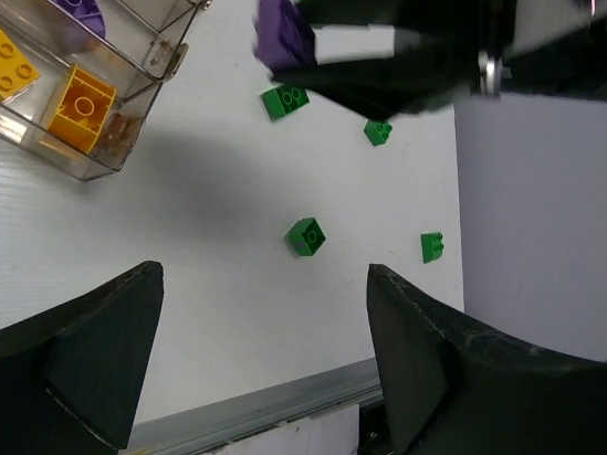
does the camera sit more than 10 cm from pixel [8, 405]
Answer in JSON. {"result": false}
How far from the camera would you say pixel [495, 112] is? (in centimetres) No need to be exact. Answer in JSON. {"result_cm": 84}
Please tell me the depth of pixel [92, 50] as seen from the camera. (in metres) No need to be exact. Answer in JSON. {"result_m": 0.31}
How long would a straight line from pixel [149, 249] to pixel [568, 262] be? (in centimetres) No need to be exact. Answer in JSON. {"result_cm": 69}
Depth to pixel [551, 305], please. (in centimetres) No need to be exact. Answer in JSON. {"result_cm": 76}
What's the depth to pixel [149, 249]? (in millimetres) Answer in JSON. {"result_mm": 370}
